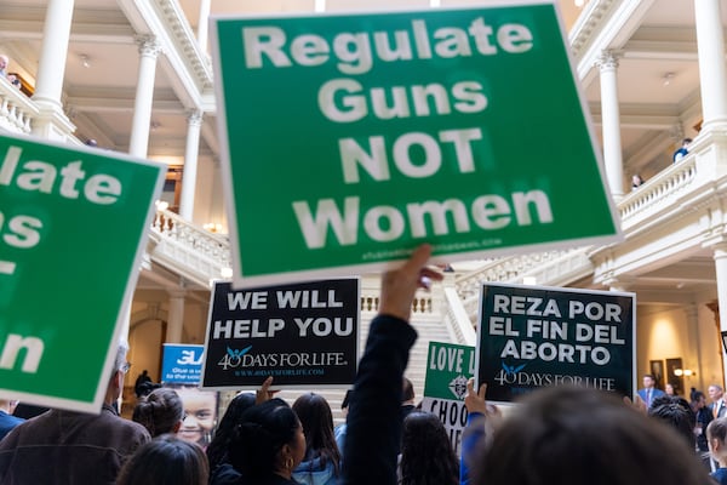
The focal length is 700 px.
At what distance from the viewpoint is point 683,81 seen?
18.2 metres

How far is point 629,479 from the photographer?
704 mm

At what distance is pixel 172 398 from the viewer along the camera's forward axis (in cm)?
336

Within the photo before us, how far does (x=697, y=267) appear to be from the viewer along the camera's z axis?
47.8ft

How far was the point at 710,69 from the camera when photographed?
11.7m

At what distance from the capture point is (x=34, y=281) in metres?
1.62

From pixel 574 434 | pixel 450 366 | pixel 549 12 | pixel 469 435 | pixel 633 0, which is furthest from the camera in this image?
pixel 633 0

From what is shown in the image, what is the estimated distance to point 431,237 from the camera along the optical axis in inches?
61.5

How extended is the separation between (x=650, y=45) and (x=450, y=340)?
8270 mm

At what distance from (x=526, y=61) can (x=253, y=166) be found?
0.74 m

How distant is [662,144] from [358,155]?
71.2 feet

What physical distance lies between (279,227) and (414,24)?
0.62 metres

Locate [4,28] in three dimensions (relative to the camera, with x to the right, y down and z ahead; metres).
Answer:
(-7.59, -4.52, 14.78)

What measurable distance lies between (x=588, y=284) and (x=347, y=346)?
1318 centimetres

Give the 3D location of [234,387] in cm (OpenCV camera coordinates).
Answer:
(-71, 80, 386)

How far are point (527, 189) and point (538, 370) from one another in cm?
244

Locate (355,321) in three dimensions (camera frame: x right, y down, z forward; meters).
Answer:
(-0.04, 0.45, 3.98)

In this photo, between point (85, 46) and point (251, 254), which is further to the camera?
point (85, 46)

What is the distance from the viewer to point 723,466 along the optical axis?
138 inches

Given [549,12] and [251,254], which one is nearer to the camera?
[251,254]

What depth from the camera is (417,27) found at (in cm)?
173

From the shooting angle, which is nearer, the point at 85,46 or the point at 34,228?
the point at 34,228

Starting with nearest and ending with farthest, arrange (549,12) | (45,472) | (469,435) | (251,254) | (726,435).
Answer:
1. (469,435)
2. (251,254)
3. (549,12)
4. (45,472)
5. (726,435)
